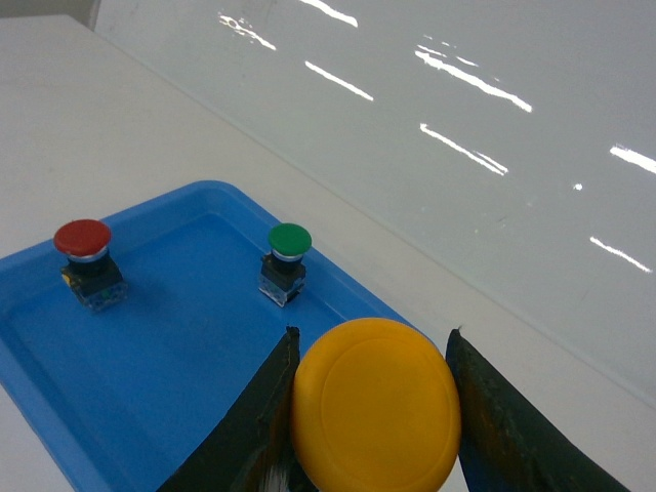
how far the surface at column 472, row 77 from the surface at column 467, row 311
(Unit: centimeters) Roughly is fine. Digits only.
26
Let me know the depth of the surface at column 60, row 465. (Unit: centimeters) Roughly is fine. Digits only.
24
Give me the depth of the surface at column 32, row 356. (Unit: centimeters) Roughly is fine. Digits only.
31
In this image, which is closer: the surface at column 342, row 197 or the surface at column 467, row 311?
surface at column 467, row 311
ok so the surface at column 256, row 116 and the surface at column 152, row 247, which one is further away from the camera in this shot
surface at column 256, row 116
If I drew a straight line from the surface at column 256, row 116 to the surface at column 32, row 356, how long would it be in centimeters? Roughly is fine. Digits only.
43
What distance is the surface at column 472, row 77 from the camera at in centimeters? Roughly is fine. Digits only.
46
